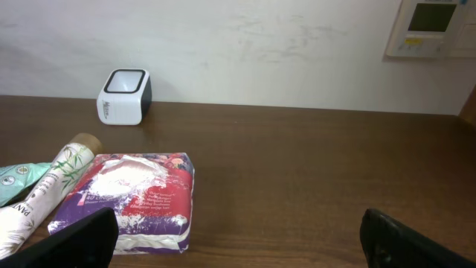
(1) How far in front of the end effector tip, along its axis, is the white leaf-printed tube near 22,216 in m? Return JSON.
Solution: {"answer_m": 0.124}
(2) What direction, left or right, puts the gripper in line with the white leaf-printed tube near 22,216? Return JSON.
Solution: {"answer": "left"}
